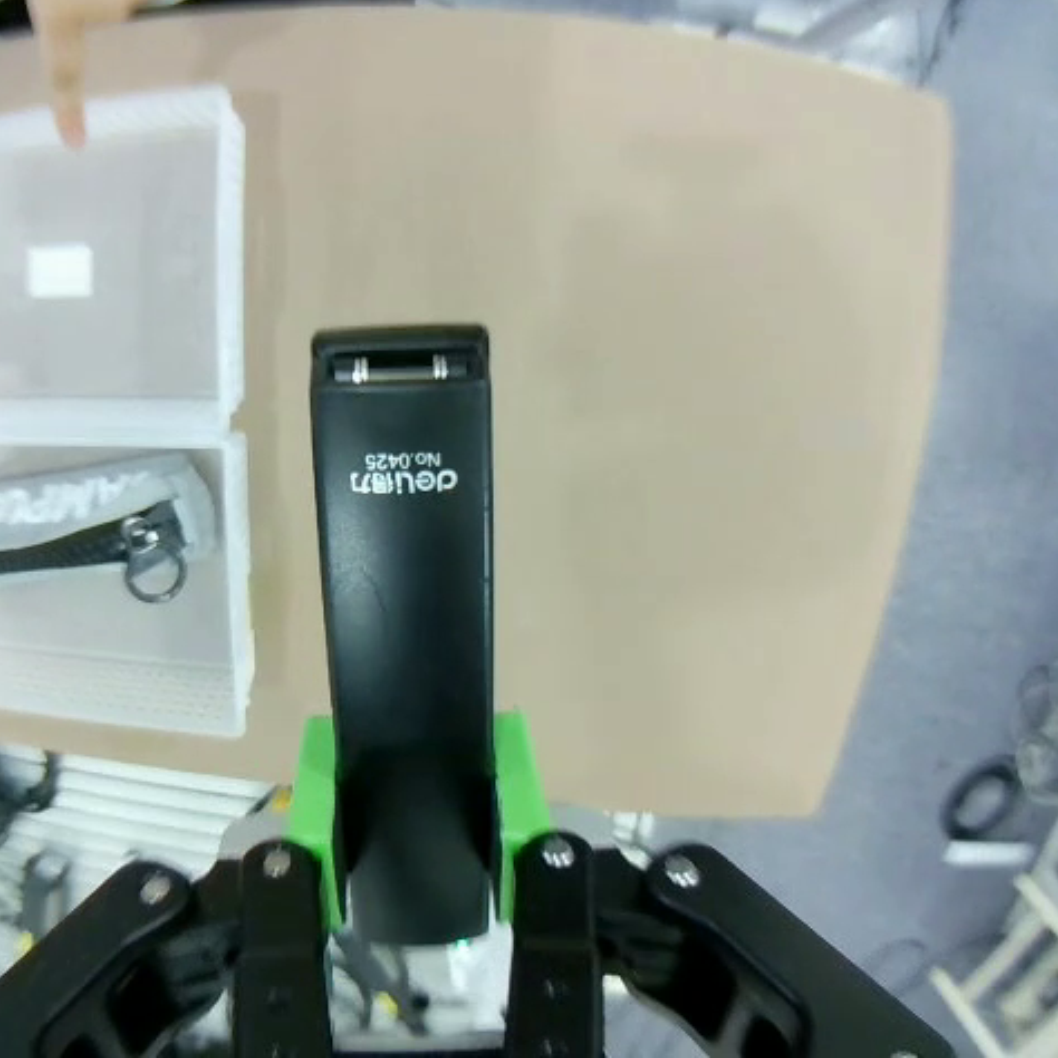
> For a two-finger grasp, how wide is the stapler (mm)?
25
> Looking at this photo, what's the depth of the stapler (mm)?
117
